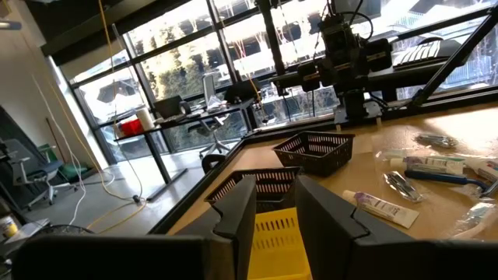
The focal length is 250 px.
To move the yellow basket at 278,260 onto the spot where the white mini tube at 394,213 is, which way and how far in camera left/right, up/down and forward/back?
Right 0.163m, up 0.056m, forward 0.017m.

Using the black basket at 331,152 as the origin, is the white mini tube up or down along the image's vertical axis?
Down.

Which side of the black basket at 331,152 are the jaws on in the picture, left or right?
Left.

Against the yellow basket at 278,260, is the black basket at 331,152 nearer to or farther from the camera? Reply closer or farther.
Farther.

